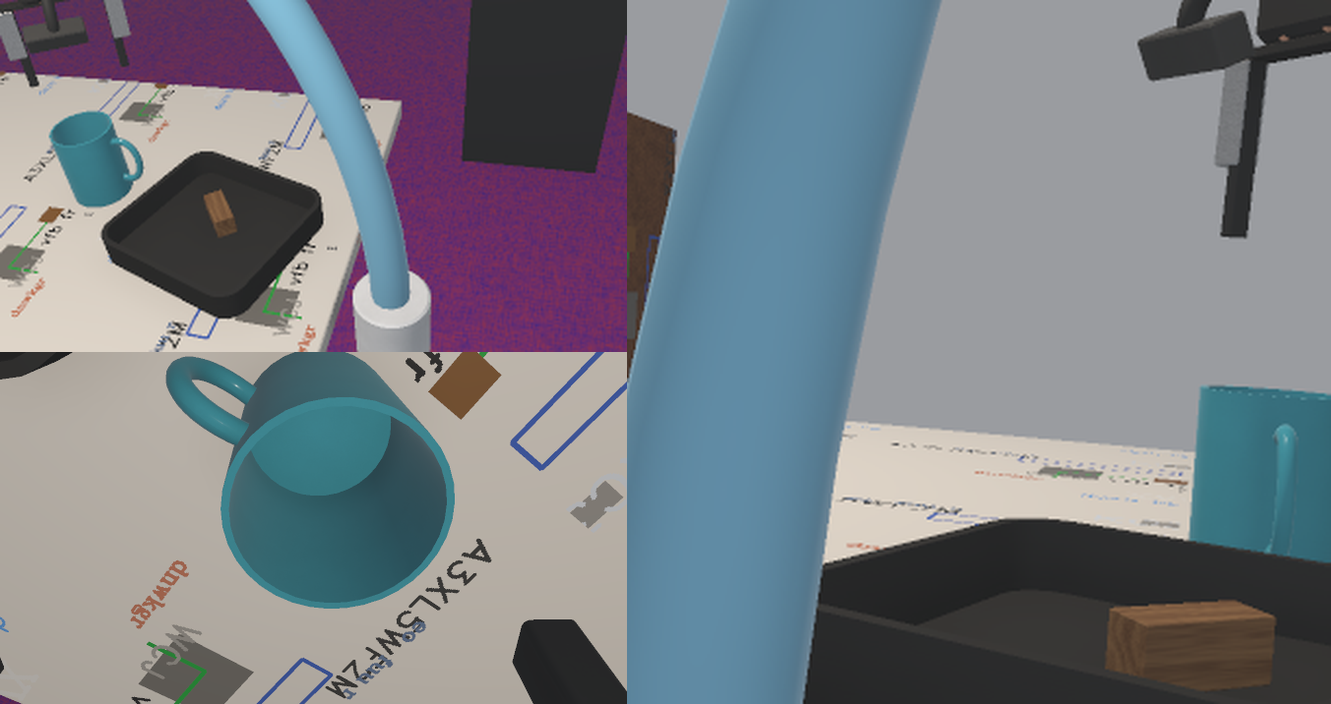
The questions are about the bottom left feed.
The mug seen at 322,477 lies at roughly 12in from the camera.
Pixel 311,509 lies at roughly 11in from the camera.
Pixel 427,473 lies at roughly 8in from the camera.
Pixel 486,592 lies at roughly 14in from the camera.
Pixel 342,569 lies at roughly 9in from the camera.
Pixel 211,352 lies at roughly 10in from the camera.
